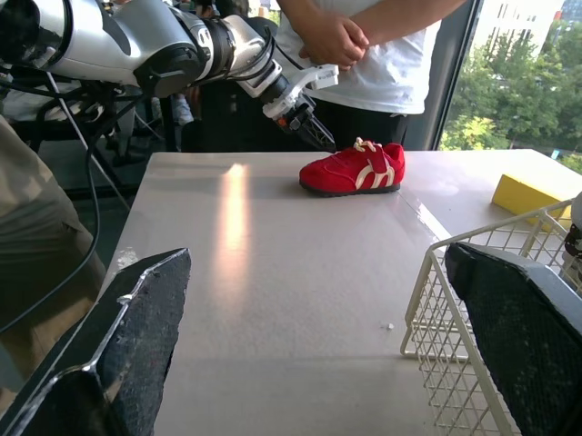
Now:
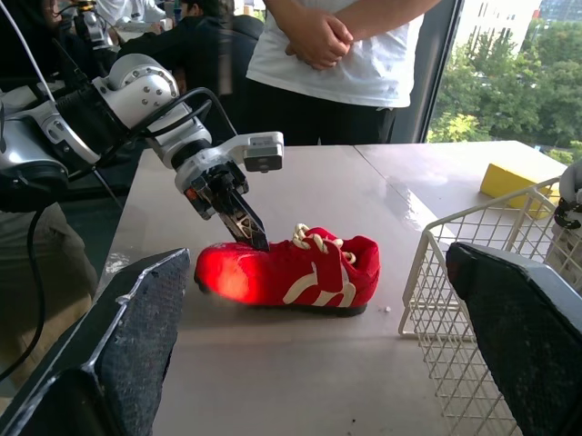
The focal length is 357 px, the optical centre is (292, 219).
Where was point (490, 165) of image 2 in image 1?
[503, 176]
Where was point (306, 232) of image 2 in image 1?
moved
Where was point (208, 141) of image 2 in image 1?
moved
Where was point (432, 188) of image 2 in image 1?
[442, 199]
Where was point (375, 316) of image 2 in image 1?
[377, 333]
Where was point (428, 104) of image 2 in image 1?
[443, 108]
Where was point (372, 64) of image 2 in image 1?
[387, 69]
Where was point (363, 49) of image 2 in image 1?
[378, 54]
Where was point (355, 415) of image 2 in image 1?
out of view
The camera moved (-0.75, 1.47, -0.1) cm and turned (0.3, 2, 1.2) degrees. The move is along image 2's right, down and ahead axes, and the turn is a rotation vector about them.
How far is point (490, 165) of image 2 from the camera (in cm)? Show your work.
In image 1: (503, 176)
Lens distortion: small
Without the rotation = (503, 176) rotated by (-0.3, -2, -1.2) degrees = (485, 175)
Disparity in y = 175 − 165 = 10 px
Pixels from centre = 175 − 219 = -44 px
Depth = (focal length × move down − pixels from centre × move ahead) / disparity = (357 × 1.47 − (-44) × (-0.1)) / 10 = (524.79 − 4.4) / 10 = 520.39 / 10 = 52.0 cm
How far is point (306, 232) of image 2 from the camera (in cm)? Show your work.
In image 1: it moved, so can't triangulate
Estimated depth ≈ 31.2 cm
